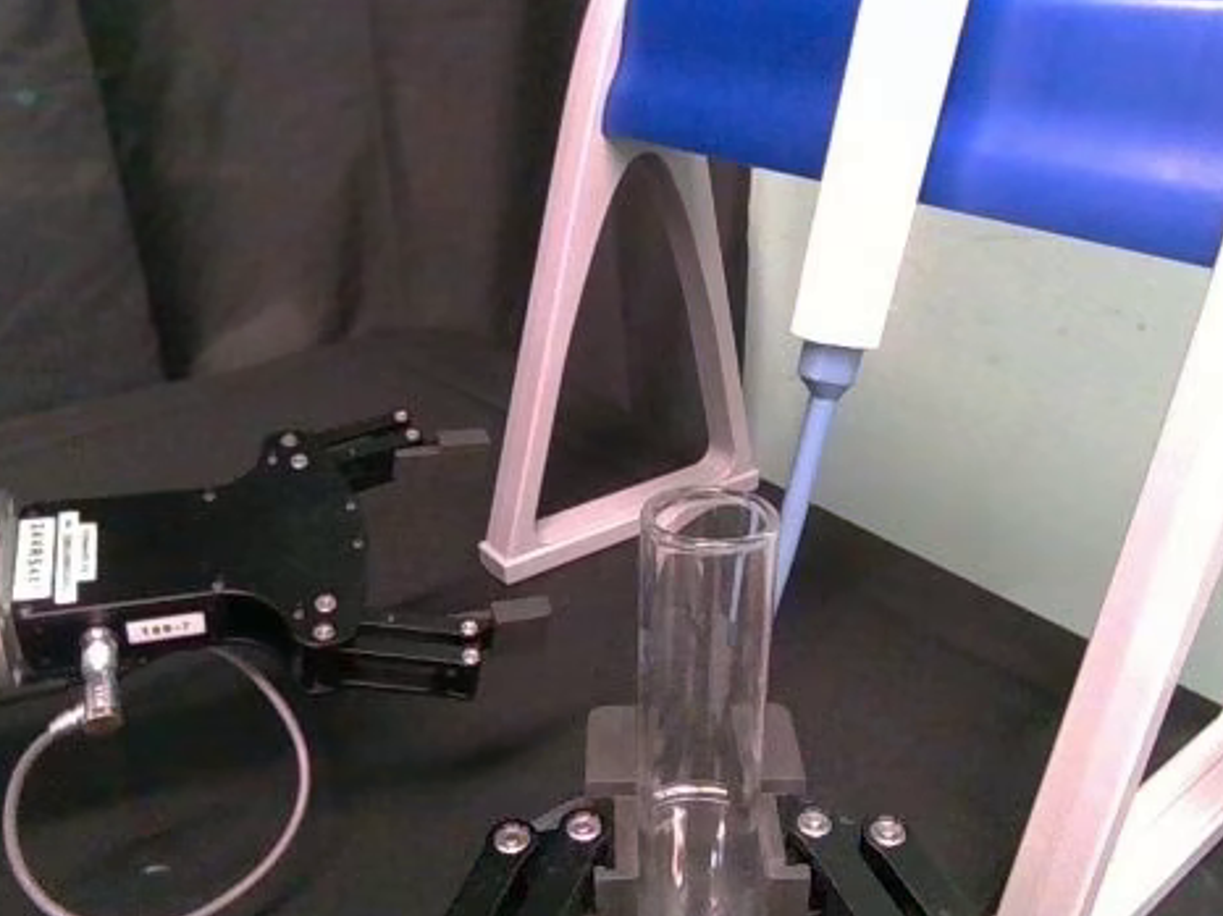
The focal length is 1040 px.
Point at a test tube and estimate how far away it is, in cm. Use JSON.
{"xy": [678, 912], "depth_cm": 14.0}
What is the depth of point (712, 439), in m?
0.579
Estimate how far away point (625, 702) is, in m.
0.424
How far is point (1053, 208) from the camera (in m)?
0.288
